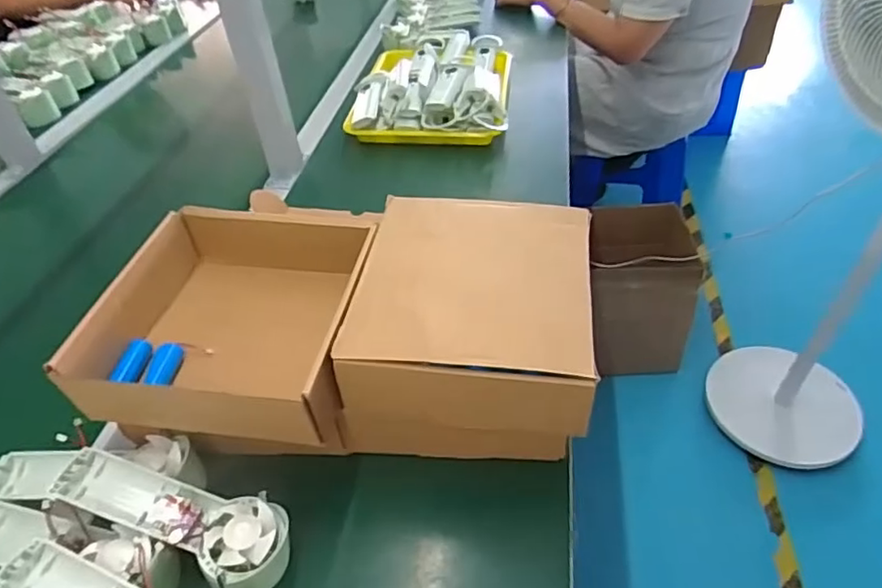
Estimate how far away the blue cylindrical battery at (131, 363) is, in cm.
50.4
